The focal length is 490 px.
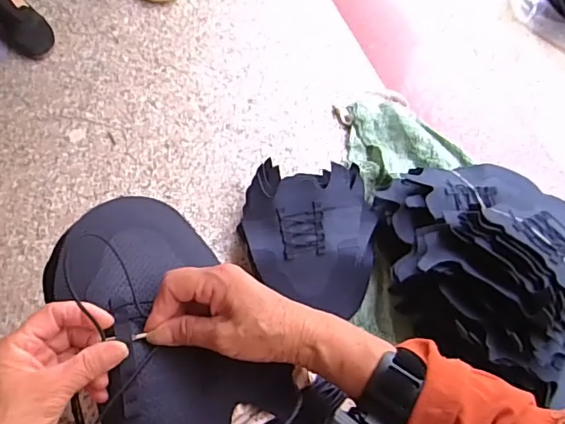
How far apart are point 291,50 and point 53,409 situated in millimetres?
928

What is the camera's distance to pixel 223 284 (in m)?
0.364

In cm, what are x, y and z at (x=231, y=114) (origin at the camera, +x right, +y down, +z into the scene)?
(-10.8, -20.4, 101.2)

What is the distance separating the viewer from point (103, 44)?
108.1cm

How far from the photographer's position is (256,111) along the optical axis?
101.9cm

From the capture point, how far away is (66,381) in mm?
336

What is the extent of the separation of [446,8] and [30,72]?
0.956 metres

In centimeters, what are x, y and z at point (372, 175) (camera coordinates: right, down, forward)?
(16.6, -6.9, 93.0)

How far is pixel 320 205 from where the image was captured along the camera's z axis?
2.711 feet

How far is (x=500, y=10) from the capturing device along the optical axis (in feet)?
3.926

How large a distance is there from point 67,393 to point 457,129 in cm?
90.6

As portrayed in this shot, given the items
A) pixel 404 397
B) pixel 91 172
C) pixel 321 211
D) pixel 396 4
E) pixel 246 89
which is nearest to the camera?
pixel 404 397

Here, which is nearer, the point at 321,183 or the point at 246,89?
the point at 321,183

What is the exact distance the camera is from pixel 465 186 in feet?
2.778

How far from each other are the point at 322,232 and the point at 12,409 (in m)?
0.562

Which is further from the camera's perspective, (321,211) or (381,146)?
(381,146)

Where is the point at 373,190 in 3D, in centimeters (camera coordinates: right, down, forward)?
(16.5, -4.2, 92.1)

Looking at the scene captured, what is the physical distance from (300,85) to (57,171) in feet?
1.748

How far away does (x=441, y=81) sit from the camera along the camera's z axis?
1.075m

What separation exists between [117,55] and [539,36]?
38.65 inches

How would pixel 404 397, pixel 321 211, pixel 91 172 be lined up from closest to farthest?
pixel 404 397 → pixel 321 211 → pixel 91 172

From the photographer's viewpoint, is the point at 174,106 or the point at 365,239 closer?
the point at 365,239

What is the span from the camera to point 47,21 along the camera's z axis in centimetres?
110.3
